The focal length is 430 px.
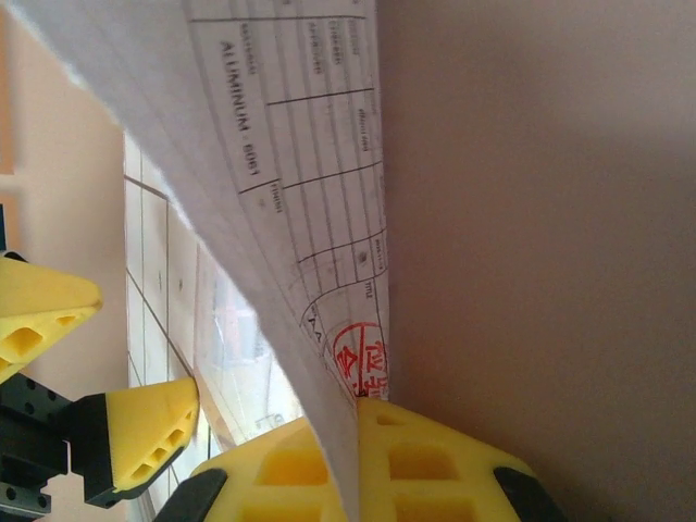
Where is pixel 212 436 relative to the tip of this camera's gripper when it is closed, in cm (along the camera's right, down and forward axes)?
(-7.2, 5.5, 13.0)

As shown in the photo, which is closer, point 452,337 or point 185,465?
point 452,337

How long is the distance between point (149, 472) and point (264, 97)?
23.8cm

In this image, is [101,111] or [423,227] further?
[101,111]

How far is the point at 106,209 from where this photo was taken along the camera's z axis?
0.481m

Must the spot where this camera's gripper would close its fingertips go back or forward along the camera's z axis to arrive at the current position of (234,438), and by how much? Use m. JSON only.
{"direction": "forward", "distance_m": 0.098}

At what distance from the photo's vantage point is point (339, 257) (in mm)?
85

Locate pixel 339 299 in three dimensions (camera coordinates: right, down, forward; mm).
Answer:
(-2, 7, 86)

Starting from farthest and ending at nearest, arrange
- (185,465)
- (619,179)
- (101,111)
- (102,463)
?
(101,111) → (185,465) → (102,463) → (619,179)

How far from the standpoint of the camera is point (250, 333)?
0.167 m

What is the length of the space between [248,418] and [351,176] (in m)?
0.127

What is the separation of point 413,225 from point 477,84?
0.095ft

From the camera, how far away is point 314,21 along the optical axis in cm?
7.4

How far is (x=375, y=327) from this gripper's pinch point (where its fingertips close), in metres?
0.021

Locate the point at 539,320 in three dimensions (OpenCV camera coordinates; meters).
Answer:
(0.030, 0.008, 0.066)

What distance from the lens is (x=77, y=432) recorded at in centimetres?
24.2

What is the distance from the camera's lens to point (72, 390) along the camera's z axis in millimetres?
509

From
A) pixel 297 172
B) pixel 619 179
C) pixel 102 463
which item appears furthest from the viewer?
pixel 102 463

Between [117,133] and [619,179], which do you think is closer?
[619,179]

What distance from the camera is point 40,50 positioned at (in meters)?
0.427

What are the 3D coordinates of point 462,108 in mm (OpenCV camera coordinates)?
(21, -28, 77)

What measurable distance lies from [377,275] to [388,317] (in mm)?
10

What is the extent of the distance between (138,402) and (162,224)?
0.120 metres

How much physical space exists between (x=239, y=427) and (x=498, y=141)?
0.162m

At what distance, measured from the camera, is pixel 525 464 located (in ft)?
0.210

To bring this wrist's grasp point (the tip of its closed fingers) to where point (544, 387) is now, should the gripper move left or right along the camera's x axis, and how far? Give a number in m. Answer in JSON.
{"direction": "right", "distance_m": 0.028}

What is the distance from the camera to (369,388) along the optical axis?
94mm
